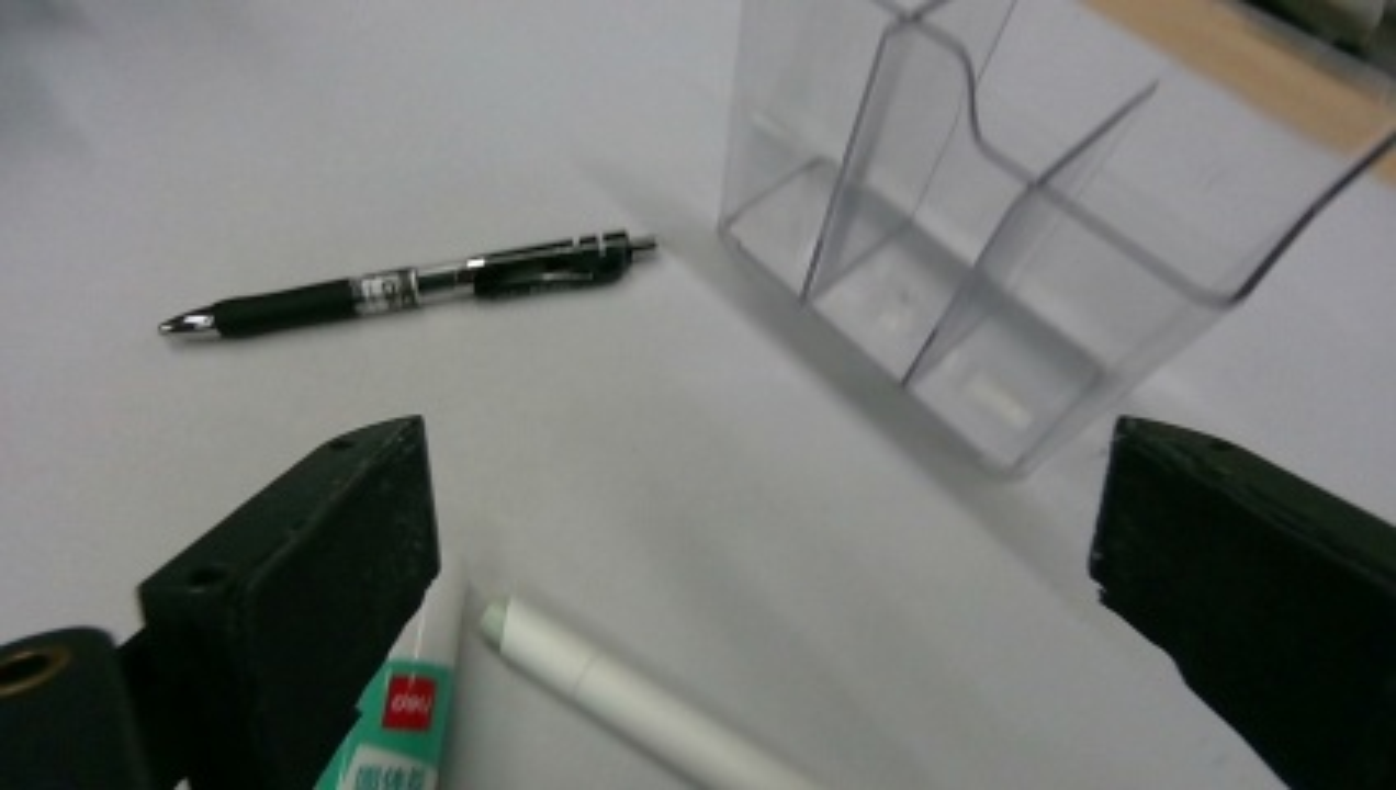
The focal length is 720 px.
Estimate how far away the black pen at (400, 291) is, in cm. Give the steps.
True size ≈ 14.5 cm
Edges: (163, 332), (650, 250)
Size in pixels = sqrt((650 - 163)^2 + (332 - 250)^2) = 494 px
Distance = focal length * true size / size in pixels = 720 * 14.5 / 494 = 21.1 cm
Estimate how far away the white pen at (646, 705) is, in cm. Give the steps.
True size ≈ 1.2 cm
Edges: (629, 734), (656, 689)
Size in pixels = sqrt((656 - 629)^2 + (734 - 689)^2) = 52 px
Distance = focal length * true size / size in pixels = 720 * 1.2 / 52 = 16.6 cm
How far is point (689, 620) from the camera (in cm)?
18.0
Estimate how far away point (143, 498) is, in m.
0.186
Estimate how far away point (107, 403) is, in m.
0.199
